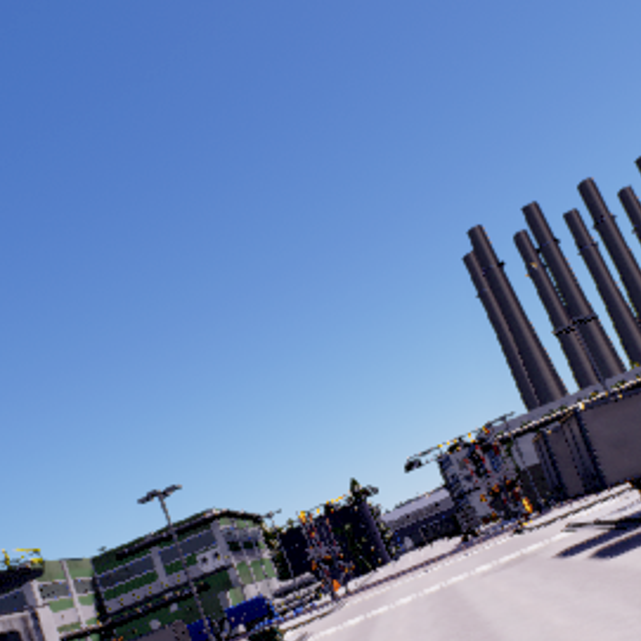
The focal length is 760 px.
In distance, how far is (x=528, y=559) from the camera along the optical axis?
31258 millimetres

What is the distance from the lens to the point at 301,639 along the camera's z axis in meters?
37.4

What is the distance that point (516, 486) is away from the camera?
60.9 meters

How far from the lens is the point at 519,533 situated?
5512cm

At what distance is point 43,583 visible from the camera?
76.4 meters

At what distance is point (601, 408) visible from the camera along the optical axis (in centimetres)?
2423

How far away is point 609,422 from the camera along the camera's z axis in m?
24.1

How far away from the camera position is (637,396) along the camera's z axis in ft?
79.4
